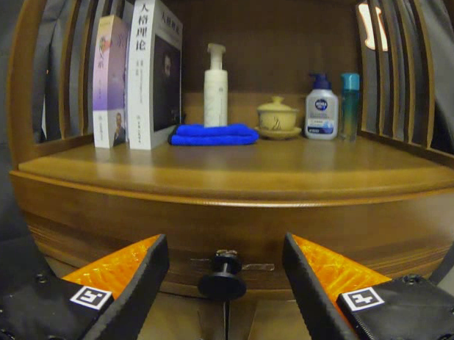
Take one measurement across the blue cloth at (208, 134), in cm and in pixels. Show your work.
Actual size ~ 13.4 cm
Opposite edges: (171, 135), (258, 134)
Size in pixels = sqrt((258 - 171)**2 + (135 - 134)**2) = 87 px
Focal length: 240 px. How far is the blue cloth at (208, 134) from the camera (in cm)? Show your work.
Depth = focal length * actual size / size in pixels = 240 * 13.4 / 87 = 37.0 cm
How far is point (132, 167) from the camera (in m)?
0.241
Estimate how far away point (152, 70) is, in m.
0.319
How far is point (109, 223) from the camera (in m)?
0.189
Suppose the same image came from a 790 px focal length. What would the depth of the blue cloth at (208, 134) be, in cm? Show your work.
Depth = focal length * actual size / size in pixels = 790 * 13.4 / 87 = 121.7 cm
